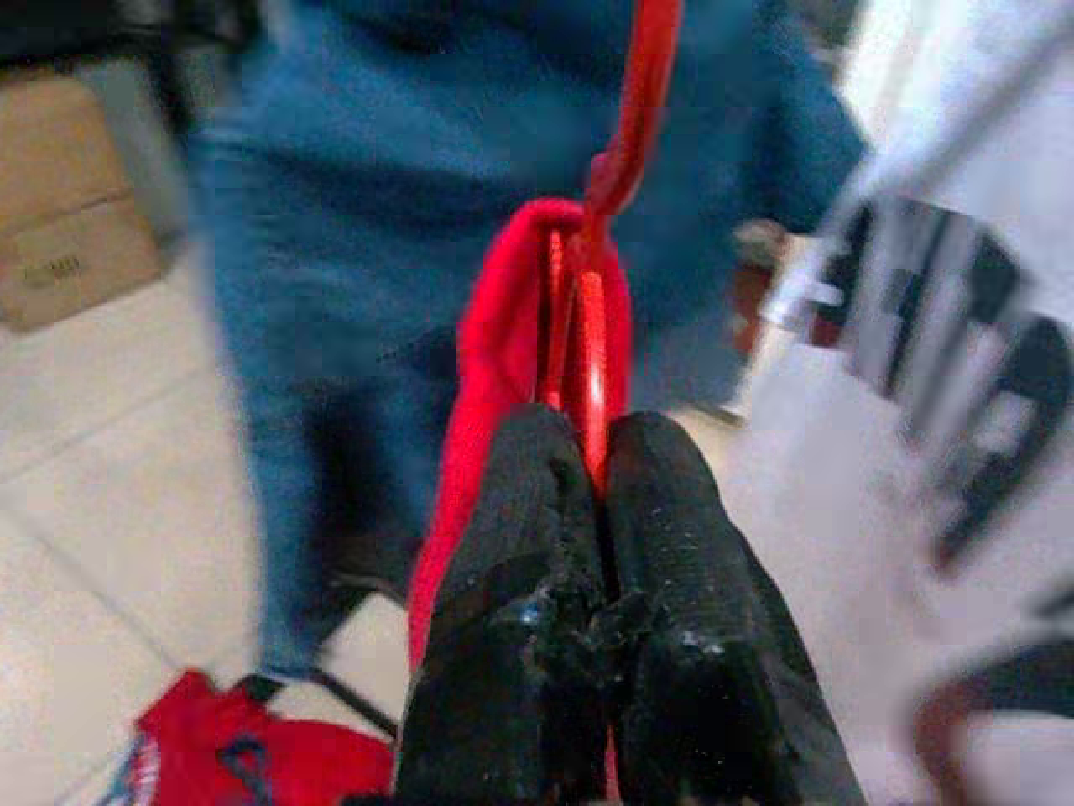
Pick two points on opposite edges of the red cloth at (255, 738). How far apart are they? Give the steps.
Actual size ≈ 27.9 cm
Edges: (145, 738), (375, 738)
Size in pixels = 375 - 145 = 230 px
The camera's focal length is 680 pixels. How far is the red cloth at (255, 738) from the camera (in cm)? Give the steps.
Depth = focal length * actual size / size in pixels = 680 * 27.9 / 230 = 82.5 cm
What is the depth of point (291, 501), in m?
0.281
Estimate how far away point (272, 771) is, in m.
0.778
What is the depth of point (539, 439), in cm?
7.8
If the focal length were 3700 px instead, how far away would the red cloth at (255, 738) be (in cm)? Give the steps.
Depth = focal length * actual size / size in pixels = 3700 * 27.9 / 230 = 448.8 cm
